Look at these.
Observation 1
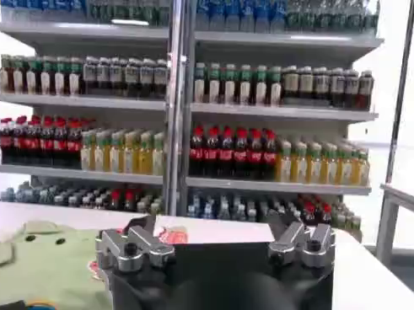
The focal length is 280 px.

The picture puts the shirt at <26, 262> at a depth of 0.35 m.
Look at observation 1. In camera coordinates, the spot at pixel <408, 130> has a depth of 1.90 m.
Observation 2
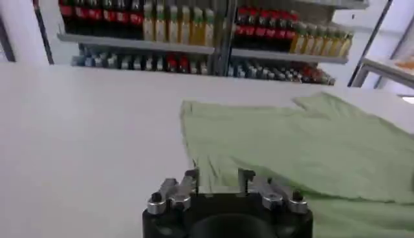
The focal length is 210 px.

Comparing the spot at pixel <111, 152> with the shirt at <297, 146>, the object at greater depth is the shirt at <297, 146>.
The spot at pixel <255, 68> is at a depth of 1.56 m.
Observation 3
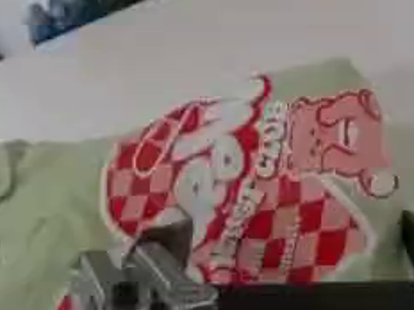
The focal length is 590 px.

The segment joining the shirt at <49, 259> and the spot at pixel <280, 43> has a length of 0.19 m.
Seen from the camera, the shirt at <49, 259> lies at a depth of 0.32 m.
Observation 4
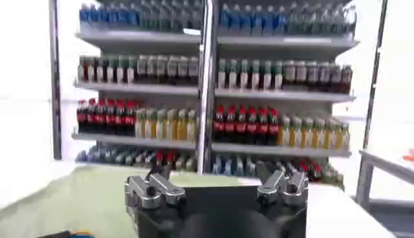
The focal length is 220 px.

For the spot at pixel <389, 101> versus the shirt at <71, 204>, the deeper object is the spot at pixel <389, 101>.
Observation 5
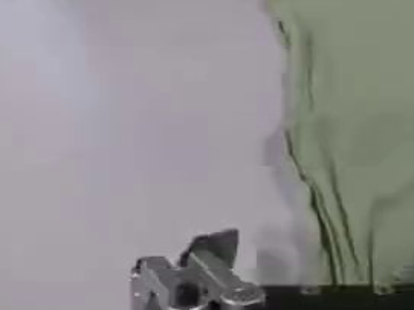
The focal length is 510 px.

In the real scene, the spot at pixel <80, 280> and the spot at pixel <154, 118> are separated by 0.13 m, point to point.
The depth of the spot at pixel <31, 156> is 0.35 m.
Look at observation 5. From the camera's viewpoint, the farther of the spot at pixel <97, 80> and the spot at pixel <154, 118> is the spot at pixel <97, 80>.
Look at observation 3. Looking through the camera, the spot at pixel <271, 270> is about 0.21 m away.
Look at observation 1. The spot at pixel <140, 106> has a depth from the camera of 1.34 m.
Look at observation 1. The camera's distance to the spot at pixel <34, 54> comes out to 1.88 m.
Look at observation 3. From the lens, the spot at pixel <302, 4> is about 0.40 m away.
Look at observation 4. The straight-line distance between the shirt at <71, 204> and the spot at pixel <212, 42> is 1.10 m.
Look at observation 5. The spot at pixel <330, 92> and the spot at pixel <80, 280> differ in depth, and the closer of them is the spot at pixel <80, 280>.
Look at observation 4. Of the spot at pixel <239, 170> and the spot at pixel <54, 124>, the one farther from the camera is the spot at pixel <54, 124>.
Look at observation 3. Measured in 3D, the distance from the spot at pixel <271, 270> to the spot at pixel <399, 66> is 0.15 m.
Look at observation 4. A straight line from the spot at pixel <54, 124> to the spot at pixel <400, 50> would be 3.28 m long.
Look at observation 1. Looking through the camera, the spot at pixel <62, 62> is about 1.39 m away.
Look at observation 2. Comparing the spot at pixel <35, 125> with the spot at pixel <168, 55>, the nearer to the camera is the spot at pixel <35, 125>.
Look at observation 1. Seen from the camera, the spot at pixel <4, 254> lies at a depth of 0.36 m.
